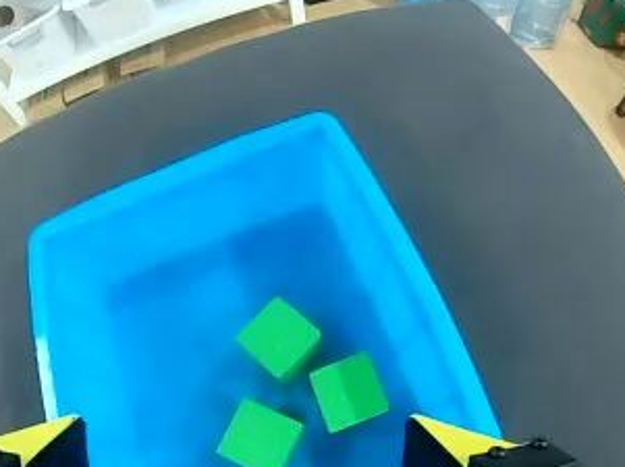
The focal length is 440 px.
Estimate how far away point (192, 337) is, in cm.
24.4
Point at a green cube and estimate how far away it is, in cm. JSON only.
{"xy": [258, 441], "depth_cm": 18.6}
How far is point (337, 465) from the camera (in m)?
0.204
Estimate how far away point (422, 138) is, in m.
0.279
